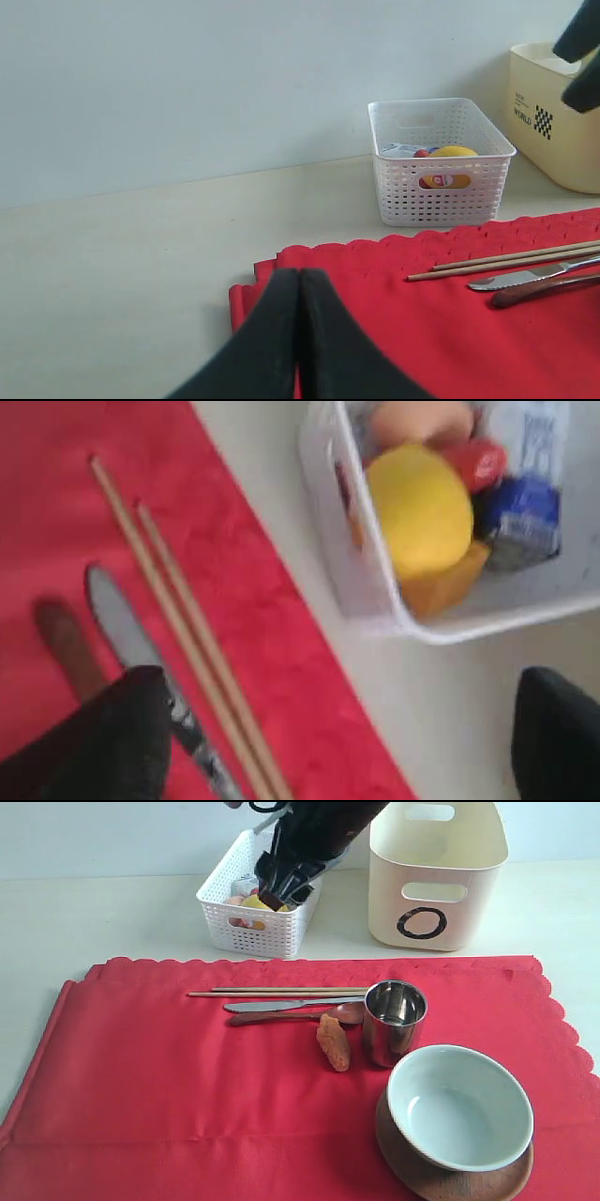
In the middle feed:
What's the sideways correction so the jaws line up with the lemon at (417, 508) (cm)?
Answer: Maybe 3 centimeters to the right.
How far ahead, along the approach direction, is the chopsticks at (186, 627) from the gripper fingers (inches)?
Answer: 6 inches ahead.
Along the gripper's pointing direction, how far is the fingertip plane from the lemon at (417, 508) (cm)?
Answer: 15 centimeters or so.
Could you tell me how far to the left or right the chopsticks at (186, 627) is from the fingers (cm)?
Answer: 7 centimeters to the left, roughly.
